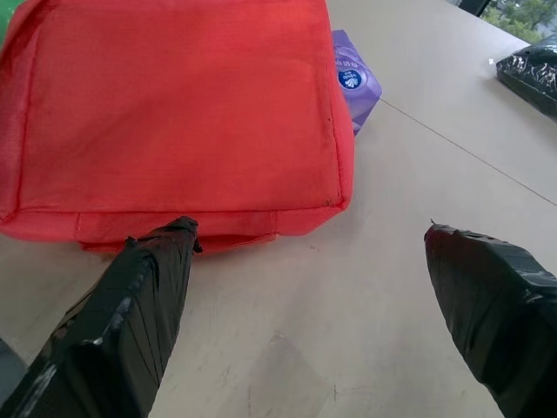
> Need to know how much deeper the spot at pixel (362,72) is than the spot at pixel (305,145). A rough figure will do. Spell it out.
Sixty-three millimetres
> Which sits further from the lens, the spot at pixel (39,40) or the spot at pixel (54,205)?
The spot at pixel (39,40)
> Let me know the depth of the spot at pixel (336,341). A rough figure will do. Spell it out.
One hundred ninety-two millimetres
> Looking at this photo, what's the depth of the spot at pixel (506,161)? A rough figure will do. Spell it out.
Three hundred thirty millimetres
